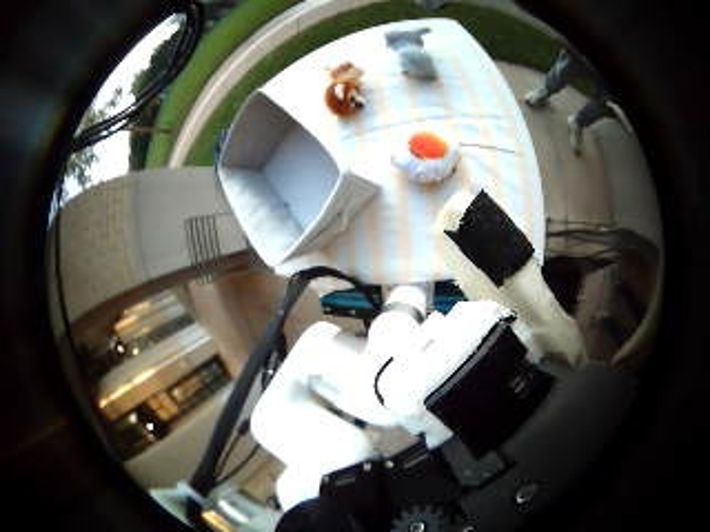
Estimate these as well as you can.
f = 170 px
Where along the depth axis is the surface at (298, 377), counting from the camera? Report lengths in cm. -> about 17.6 cm
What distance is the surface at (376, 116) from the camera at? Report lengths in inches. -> about 11.4 in
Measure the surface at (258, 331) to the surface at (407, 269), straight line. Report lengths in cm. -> about 284.9 cm
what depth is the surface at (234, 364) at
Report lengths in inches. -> about 155.1 in
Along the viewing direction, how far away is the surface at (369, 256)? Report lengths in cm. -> about 38.1 cm
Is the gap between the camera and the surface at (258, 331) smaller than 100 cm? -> no
